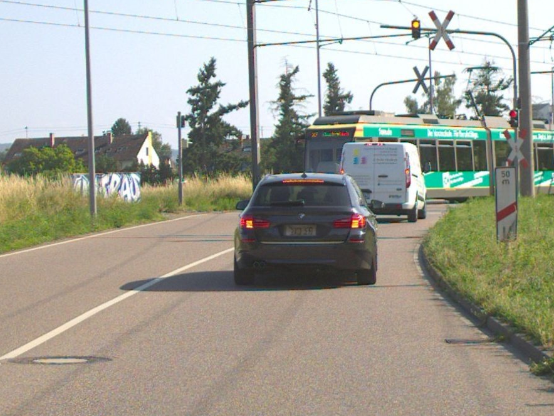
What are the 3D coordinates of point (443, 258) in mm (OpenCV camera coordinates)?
(2538, 770, 32702)

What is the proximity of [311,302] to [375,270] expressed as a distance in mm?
6456

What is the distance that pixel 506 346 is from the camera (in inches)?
713

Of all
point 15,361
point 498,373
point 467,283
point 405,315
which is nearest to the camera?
point 498,373

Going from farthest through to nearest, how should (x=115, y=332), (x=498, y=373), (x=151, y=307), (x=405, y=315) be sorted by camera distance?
(x=151, y=307)
(x=405, y=315)
(x=115, y=332)
(x=498, y=373)

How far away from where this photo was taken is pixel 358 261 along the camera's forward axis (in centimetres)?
2767

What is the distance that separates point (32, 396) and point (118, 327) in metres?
6.18

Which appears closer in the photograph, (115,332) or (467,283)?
(115,332)

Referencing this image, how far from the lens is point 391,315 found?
2168 centimetres

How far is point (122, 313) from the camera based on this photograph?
2220 cm

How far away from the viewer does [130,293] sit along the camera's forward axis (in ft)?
82.9

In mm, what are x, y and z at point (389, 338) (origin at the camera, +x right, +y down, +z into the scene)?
(988, 1140, 18859)

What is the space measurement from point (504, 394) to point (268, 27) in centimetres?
6362

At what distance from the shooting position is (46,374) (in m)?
15.8

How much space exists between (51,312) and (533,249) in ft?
22.3

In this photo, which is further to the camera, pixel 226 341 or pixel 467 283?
pixel 467 283

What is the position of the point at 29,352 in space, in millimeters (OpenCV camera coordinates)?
(-2048, 1183, 17735)

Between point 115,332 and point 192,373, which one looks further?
point 115,332

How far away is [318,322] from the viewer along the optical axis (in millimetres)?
20851

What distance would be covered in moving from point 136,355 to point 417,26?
2272 inches

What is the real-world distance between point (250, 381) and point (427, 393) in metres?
1.43

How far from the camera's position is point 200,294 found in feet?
82.3

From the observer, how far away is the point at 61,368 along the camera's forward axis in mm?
16391
